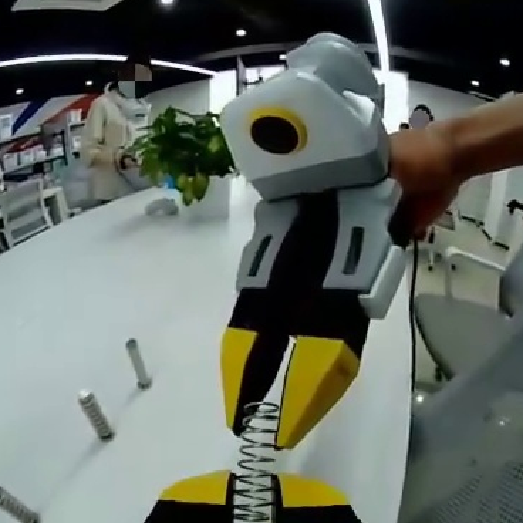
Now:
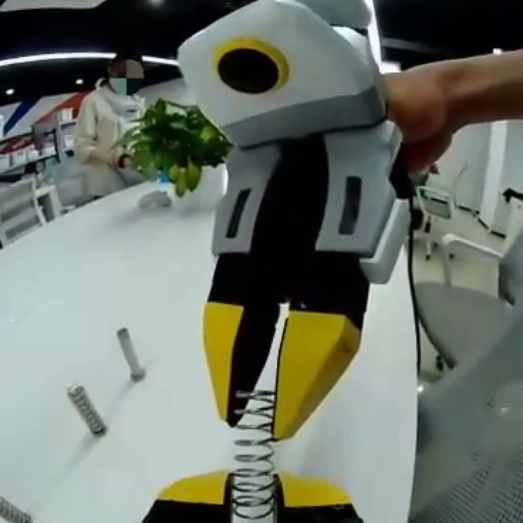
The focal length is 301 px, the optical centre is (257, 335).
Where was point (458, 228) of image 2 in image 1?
[461, 239]
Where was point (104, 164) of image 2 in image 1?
[109, 166]
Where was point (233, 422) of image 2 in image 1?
[239, 431]
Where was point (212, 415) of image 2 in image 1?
[218, 423]
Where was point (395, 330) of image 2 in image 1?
[394, 344]
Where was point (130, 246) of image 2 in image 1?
[136, 254]
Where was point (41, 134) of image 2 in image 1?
[50, 134]
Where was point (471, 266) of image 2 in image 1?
[472, 277]
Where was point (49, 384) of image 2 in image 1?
[56, 388]
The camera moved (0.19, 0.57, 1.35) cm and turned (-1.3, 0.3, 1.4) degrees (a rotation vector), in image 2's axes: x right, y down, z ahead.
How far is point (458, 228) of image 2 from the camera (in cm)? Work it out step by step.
In image 1: (461, 239)
Lens distortion: too large to triangulate
Depth ~ 318.1 cm
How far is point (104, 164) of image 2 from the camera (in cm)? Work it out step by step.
In image 1: (109, 166)
Lens distortion: too large to triangulate
Depth ~ 117.2 cm
